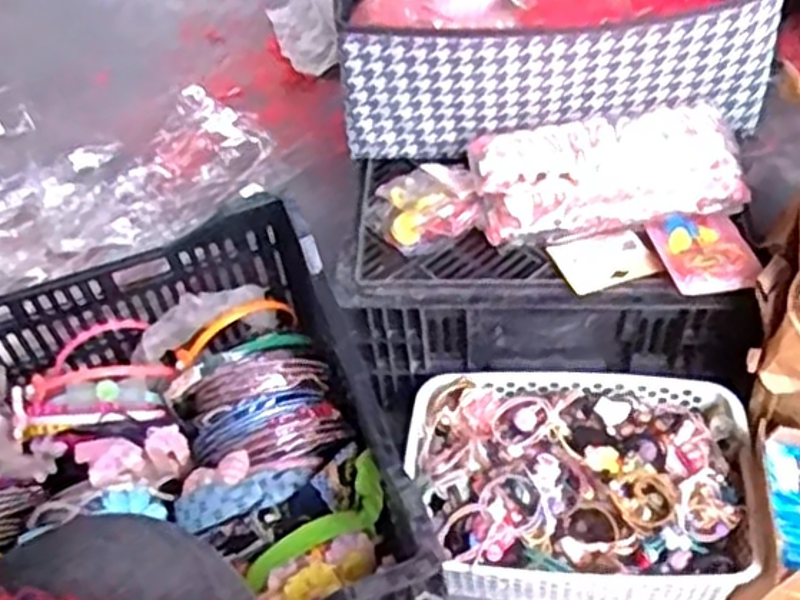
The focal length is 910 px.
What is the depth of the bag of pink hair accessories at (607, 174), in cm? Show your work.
Edge pixels: (476, 193), (738, 153)
True size ≈ 24.0 cm
Size in pixels = √((738 − 476)² + (193 − 153)²) = 265 px
Depth = focal length × true size / size in pixels = 910 × 24.0 / 265 = 82.4 cm
